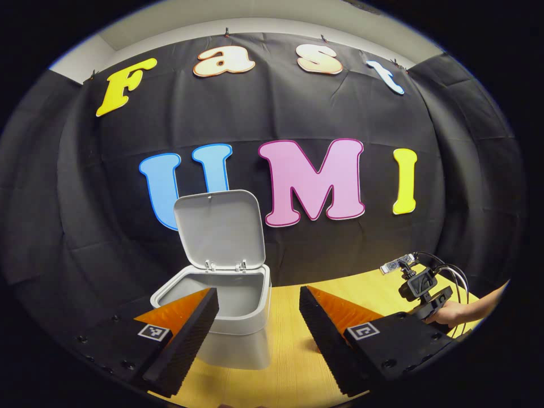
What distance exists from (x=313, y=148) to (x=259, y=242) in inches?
14.86

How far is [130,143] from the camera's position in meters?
0.477

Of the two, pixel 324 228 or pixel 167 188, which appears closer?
pixel 167 188

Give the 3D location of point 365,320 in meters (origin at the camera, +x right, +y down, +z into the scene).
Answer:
(0.056, 0.074, 0.072)

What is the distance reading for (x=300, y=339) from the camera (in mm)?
382

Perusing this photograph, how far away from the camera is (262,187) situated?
22.34 inches

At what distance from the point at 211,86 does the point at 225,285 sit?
707 millimetres

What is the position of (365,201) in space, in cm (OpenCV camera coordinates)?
(33.9, -1.3, 59.1)

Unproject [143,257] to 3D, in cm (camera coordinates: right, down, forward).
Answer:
(-54.4, 25.8, 59.8)

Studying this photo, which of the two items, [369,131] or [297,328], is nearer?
[297,328]

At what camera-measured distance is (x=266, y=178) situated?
56.2 centimetres

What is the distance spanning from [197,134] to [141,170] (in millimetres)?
245

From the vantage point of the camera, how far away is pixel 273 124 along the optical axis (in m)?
0.523

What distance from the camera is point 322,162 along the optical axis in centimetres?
55.5

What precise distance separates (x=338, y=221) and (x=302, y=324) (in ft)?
1.367

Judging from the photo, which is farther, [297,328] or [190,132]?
[190,132]

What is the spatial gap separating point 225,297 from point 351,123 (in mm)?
728

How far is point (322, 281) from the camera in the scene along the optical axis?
2.239ft

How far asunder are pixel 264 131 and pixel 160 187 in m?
0.400

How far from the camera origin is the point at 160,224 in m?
0.562

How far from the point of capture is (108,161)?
47.8 cm
